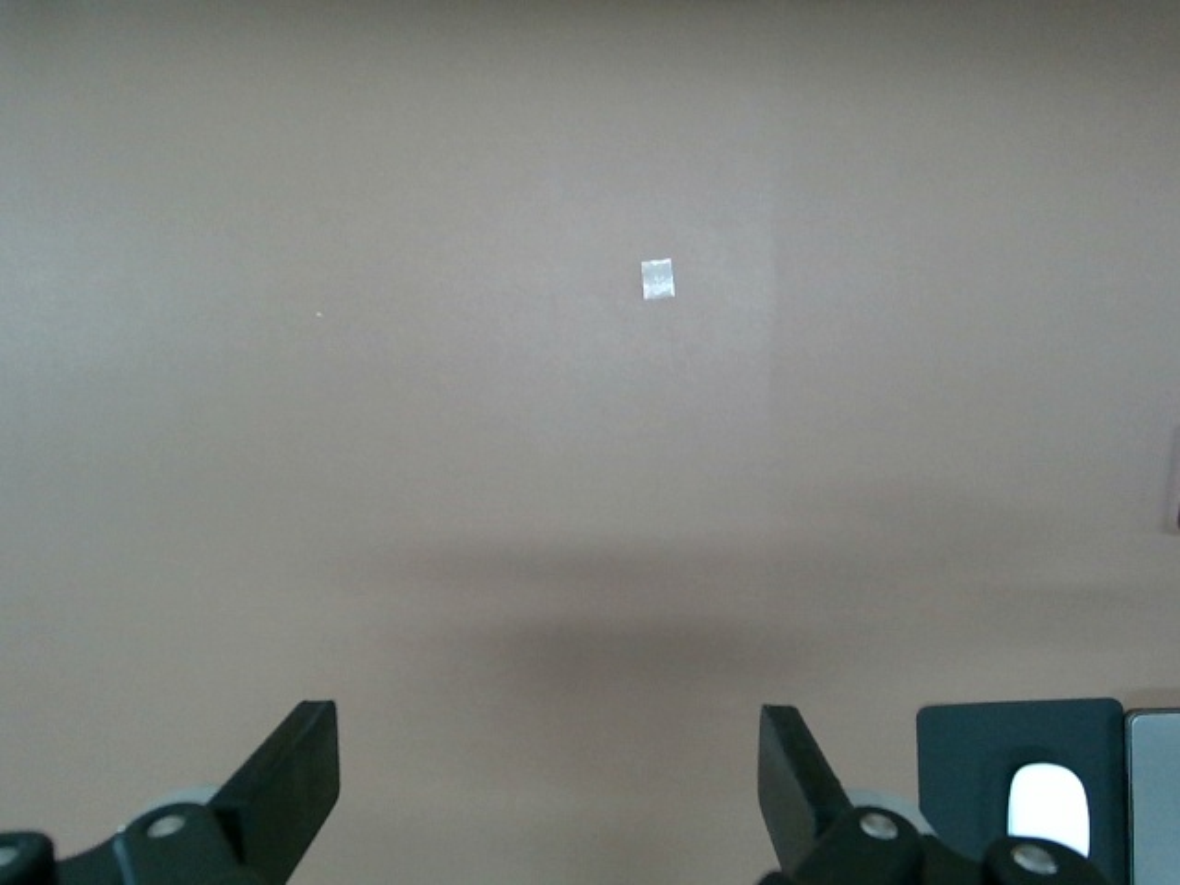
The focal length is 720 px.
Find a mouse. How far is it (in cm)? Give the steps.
Pixel: (1044, 812)
Endpoints: (1009, 809), (1086, 809)
Size in the image = 1086 - 1009 = 77 px
Real size ≈ 5.7 cm
Depth = focal length · real size / size in the image = 720 · 5.7 / 77 = 53.3 cm
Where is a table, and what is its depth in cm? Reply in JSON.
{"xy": [548, 756], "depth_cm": 60.2}
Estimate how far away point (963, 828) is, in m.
0.577
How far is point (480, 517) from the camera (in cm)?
59.0
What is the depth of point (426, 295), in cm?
57.7
